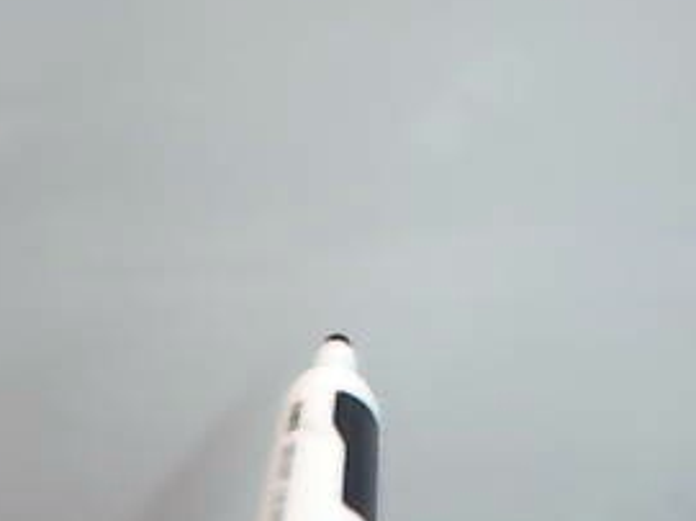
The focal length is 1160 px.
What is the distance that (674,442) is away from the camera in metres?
0.249

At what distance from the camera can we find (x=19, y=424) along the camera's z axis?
0.276 m

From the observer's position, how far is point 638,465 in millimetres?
250

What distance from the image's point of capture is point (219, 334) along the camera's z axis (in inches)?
10.45

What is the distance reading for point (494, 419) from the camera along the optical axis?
10.02 inches

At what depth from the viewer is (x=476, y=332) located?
25.5 cm

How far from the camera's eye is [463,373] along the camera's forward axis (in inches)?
10.05
